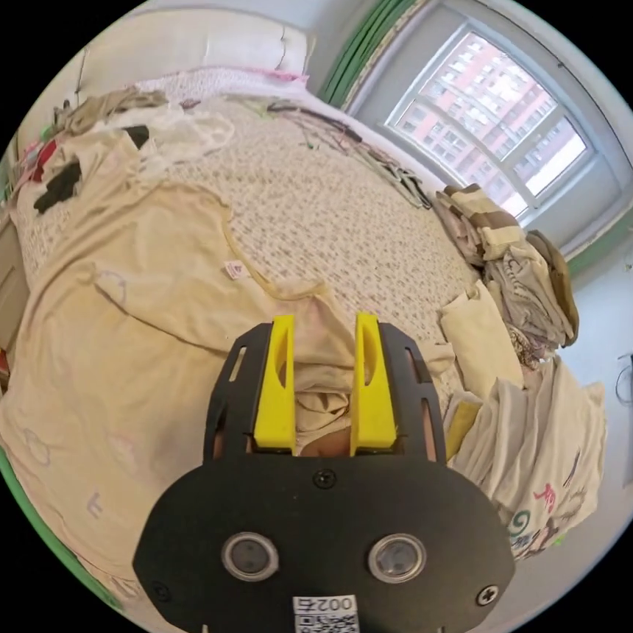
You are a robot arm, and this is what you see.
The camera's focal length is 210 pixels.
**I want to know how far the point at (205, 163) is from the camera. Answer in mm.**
412 millimeters

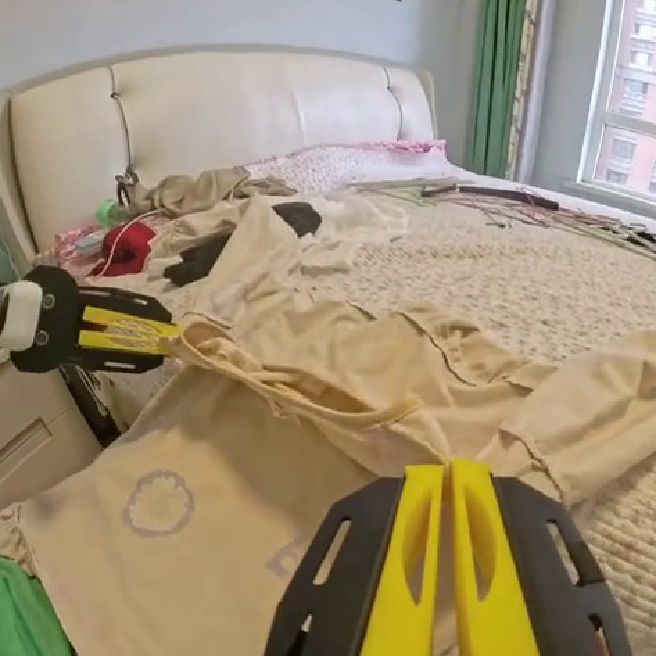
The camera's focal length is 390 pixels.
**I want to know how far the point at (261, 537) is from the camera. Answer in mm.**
318 millimeters

